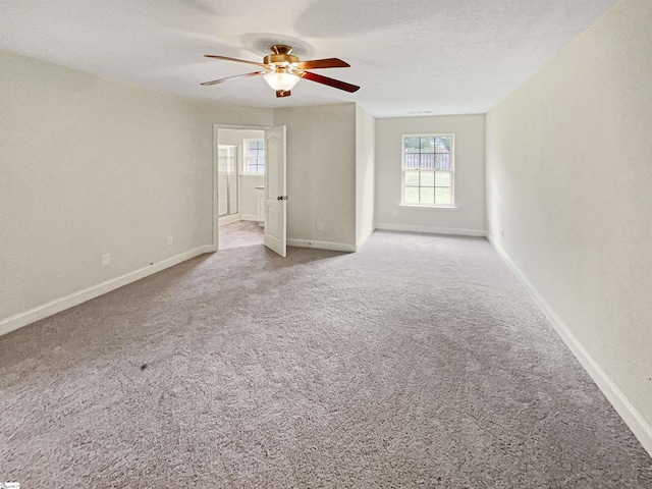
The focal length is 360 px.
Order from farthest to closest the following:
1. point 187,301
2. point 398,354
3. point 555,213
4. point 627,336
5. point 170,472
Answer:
point 187,301, point 555,213, point 398,354, point 627,336, point 170,472

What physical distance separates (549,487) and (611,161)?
6.00 ft

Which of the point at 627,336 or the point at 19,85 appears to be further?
the point at 19,85

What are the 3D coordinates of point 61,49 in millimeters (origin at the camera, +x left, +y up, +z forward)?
(2148, 1585, 2939)

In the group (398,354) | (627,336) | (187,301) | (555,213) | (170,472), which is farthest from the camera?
(187,301)

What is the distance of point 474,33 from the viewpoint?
264 cm

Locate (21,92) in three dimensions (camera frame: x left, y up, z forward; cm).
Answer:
(258, 129, 307)

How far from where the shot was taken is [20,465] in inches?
64.6

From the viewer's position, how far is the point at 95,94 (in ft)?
12.3

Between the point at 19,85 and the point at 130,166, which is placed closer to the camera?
the point at 19,85

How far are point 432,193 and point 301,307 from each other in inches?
196

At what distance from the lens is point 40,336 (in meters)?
2.94

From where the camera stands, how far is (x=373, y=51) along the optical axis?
3.03 m

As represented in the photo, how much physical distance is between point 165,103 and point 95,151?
1.30 metres

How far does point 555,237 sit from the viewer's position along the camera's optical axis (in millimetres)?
3150

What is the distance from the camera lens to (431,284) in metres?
4.26

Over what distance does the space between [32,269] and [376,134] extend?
6.19 meters

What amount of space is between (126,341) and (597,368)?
10.9 feet

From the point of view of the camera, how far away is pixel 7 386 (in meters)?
2.24

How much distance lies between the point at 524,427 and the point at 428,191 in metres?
6.14

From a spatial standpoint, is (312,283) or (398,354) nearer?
(398,354)

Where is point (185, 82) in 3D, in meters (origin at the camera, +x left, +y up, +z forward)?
(1.58, 1.83, 4.08)

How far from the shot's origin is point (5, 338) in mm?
2904
